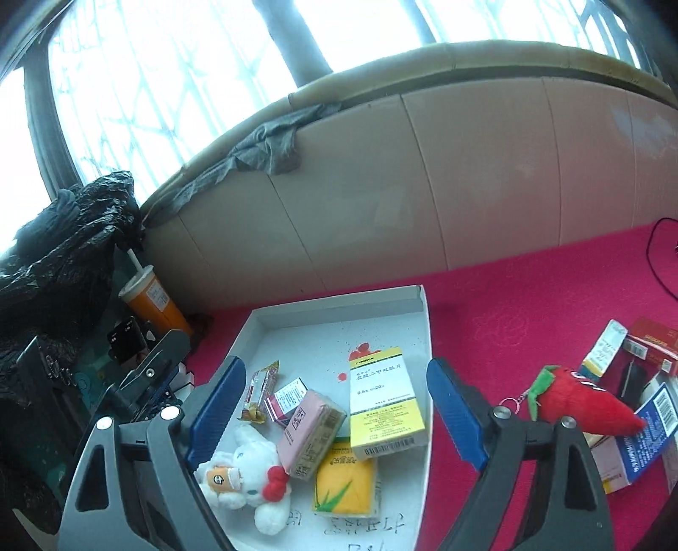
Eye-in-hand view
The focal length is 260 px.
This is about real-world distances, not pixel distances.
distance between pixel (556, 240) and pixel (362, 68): 37 cm
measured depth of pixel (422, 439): 16 cm
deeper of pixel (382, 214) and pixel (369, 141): pixel (382, 214)
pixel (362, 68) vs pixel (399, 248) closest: pixel (362, 68)
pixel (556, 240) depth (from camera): 29 cm
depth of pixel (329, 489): 16 cm
